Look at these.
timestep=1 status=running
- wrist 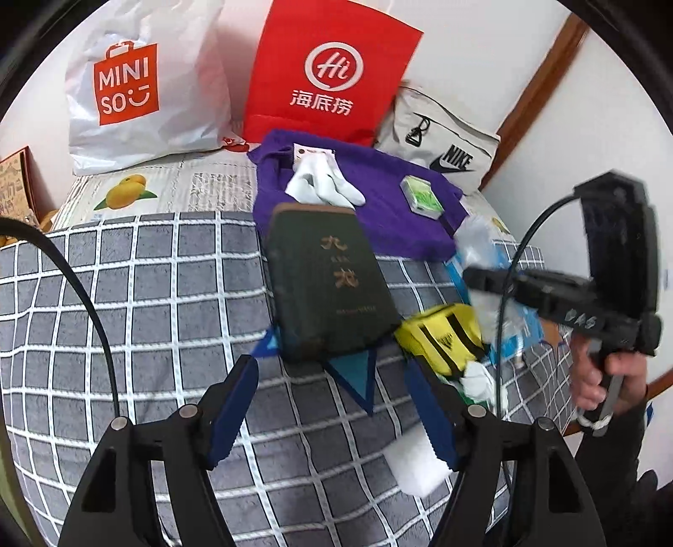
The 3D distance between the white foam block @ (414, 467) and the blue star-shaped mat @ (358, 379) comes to 9 cm.
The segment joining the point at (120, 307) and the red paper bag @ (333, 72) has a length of 39 cm.
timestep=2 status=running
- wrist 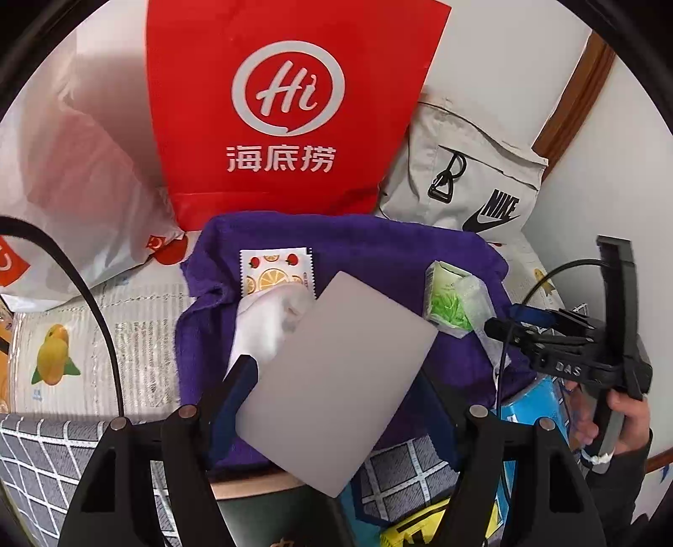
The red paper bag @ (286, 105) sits 16 cm from the camera.
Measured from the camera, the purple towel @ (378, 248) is 28 cm away.
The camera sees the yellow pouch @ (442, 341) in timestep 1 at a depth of 23 cm.
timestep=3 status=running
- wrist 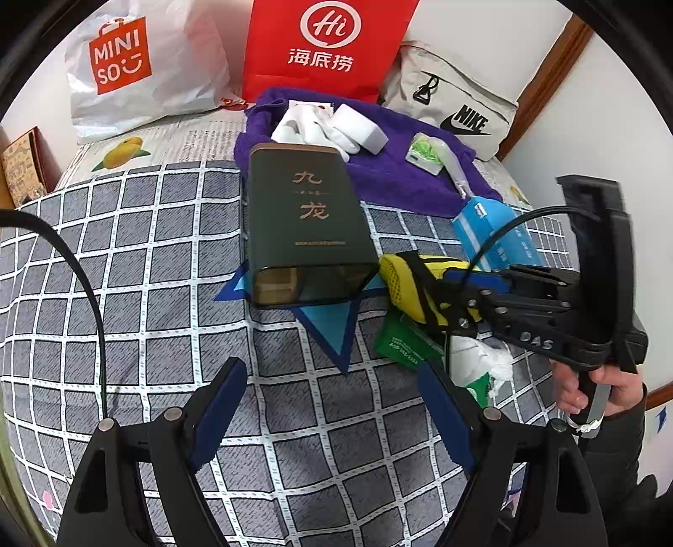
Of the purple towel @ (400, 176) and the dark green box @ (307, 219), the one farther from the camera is the purple towel.
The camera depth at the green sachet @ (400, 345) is 19 cm.
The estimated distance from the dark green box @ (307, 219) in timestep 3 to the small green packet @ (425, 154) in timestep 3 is 26 cm.
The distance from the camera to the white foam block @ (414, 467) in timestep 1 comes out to 15 cm.
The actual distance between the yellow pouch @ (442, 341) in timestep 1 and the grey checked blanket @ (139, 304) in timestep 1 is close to 28 cm.
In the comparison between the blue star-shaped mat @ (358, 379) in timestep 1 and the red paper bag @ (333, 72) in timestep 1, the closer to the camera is the blue star-shaped mat.
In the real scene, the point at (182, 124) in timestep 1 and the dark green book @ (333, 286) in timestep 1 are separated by 28 cm, point to point.
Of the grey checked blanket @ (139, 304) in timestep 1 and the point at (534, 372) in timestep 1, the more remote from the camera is the point at (534, 372) in timestep 1.
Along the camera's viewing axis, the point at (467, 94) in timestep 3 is 33 cm out.
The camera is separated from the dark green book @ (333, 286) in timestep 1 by 18 cm.
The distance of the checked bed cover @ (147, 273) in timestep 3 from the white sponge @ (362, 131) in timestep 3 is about 25 cm.
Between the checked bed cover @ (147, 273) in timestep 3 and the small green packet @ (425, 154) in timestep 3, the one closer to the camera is the checked bed cover.
